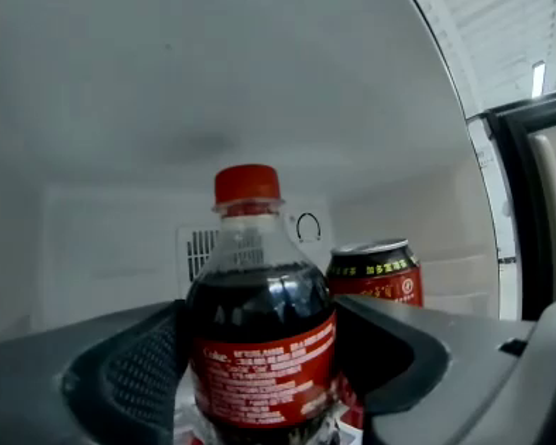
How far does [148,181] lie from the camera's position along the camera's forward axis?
13.2 centimetres

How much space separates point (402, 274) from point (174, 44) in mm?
145

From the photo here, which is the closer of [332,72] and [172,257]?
[332,72]

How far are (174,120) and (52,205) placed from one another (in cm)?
12.6

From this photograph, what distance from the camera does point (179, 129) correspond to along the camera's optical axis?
0.08 m

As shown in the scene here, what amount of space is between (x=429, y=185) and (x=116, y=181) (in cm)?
29.9

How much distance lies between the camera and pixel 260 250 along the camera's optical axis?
75 millimetres

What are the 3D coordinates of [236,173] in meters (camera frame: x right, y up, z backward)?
(-0.015, 0.018, -0.074)

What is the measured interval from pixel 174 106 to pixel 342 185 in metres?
0.21

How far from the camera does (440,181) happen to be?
206 mm

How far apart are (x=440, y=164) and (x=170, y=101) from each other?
0.849 ft

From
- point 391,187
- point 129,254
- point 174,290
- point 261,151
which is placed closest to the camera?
point 261,151

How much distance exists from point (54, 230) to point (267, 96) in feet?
0.57

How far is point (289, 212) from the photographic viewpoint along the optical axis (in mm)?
268

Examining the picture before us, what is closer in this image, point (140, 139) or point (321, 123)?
point (140, 139)

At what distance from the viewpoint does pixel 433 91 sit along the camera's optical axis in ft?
0.28

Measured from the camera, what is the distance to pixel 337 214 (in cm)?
30.3

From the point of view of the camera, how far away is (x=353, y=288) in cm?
11.9

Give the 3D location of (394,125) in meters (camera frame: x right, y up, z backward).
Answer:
(0.074, 0.058, -0.118)

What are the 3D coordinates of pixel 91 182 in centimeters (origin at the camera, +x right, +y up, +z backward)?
(-12.5, 2.3, -11.0)

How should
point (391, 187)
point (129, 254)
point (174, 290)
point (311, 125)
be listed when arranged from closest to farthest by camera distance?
1. point (311, 125)
2. point (129, 254)
3. point (174, 290)
4. point (391, 187)

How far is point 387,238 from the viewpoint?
10.10 inches
